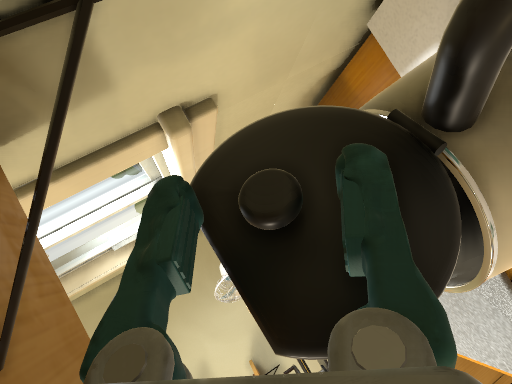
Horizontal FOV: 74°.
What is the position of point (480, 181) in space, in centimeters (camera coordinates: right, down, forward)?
(9.7, -0.5, 14.6)

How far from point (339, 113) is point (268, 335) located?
105 mm

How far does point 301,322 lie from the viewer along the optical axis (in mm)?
116

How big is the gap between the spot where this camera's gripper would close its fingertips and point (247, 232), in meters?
0.025

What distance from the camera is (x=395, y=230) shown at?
0.083 meters

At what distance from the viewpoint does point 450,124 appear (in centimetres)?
14.9

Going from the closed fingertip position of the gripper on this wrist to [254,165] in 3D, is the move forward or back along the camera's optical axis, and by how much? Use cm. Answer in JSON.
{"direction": "forward", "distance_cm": 3.1}

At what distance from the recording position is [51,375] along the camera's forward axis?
0.636ft

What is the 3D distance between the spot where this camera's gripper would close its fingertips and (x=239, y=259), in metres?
0.033

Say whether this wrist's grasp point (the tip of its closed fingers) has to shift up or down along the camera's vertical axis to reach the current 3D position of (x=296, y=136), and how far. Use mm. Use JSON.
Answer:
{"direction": "up", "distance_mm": 24}

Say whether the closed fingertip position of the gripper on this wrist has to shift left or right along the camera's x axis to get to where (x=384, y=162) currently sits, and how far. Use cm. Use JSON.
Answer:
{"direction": "right", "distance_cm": 3.6}

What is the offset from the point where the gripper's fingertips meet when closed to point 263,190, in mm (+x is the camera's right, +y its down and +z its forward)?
(-1, 1, 0)

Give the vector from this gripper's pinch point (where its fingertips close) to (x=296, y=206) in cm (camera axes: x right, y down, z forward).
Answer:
(1.1, 0.7, -0.5)

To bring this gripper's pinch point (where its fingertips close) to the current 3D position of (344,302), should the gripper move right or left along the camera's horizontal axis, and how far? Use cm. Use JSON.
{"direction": "right", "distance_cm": 2.7}

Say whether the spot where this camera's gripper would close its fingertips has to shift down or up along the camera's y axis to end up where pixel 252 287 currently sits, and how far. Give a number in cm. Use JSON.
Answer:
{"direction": "down", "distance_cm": 3.8}

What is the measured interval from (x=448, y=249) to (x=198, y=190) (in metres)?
0.105

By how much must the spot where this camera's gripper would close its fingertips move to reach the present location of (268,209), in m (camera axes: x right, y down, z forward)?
(0.001, 0.008, -0.005)

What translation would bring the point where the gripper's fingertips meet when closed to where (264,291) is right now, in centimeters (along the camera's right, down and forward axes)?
(0.0, 3.9, 0.2)

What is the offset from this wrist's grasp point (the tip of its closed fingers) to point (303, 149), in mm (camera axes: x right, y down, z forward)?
(18, -17, 29)

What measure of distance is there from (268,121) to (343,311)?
0.322 ft
